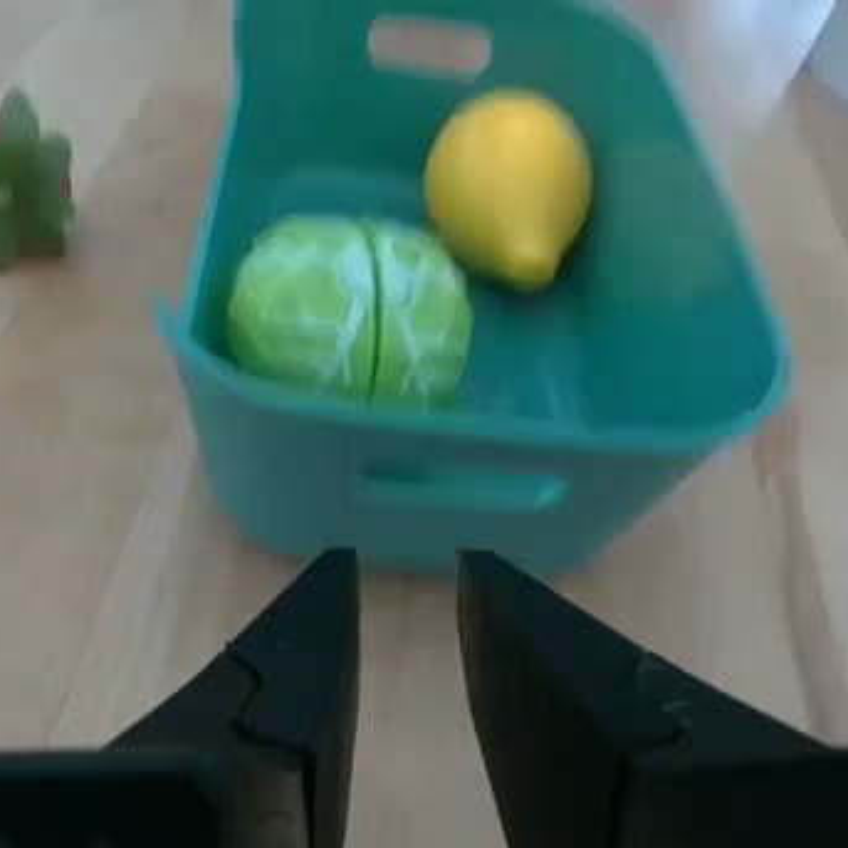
Assume the gripper stays where it is. Does the yellow lemon @ (510,176) need to move right to align with it?

no

In the wrist camera's frame, what's the left/right, up/down and forward/back translation from the yellow lemon @ (510,176) to the teal tub @ (624,374)?

right: 2.4 centimeters, down: 5.0 centimeters, back: 1.3 centimeters

